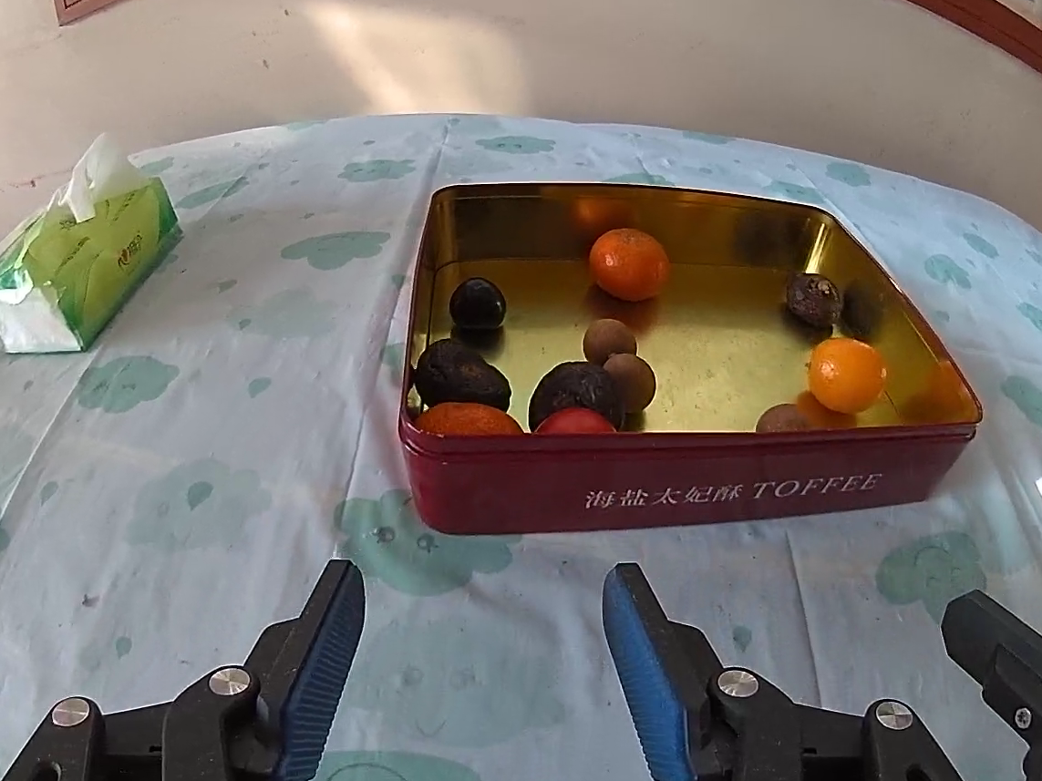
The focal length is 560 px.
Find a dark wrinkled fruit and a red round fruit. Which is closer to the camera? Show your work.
Dark wrinkled fruit: pixel (449, 371), depth ~ 20.9 cm
Red round fruit: pixel (571, 416), depth ~ 18.6 cm
Depths: 18.6 < 20.9
Closer to the camera: red round fruit
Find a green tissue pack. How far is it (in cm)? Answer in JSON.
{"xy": [65, 276], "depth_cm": 25.7}
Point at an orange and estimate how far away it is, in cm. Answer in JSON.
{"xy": [626, 263], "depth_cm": 26.7}
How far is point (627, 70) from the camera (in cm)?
53.5
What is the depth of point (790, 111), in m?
0.528
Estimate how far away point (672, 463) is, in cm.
16.8
